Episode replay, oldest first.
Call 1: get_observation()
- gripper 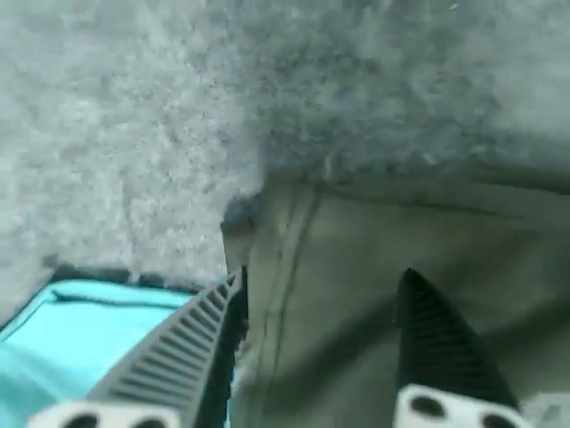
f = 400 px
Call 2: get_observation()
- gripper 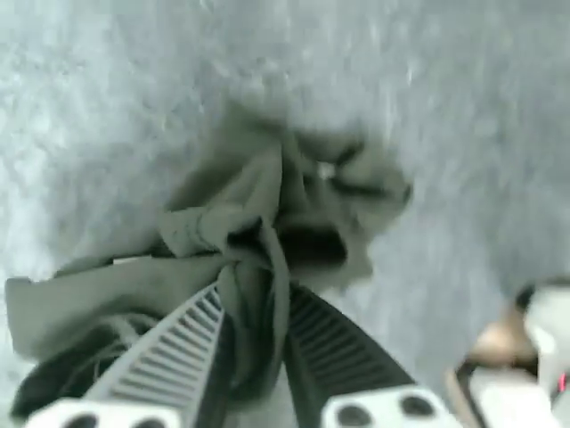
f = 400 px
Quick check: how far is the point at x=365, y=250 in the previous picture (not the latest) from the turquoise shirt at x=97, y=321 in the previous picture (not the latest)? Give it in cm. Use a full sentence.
The real-world distance between the point at x=365, y=250 in the previous picture (not the latest) and the turquoise shirt at x=97, y=321 in the previous picture (not the latest) is approximately 11.9 cm.
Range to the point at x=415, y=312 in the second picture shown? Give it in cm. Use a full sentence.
As far as I can tell, the point at x=415, y=312 in the second picture shown is 22.5 cm from the camera.
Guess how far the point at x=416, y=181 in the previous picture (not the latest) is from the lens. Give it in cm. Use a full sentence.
Along the camera's viewing axis, the point at x=416, y=181 in the previous picture (not the latest) is 16.4 cm out.
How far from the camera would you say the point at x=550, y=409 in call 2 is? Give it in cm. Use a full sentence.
The z-distance from the camera to the point at x=550, y=409 in call 2 is 21.7 cm.
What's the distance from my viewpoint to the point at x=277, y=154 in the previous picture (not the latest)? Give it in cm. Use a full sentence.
The point at x=277, y=154 in the previous picture (not the latest) lies at roughly 15.6 cm from the camera.
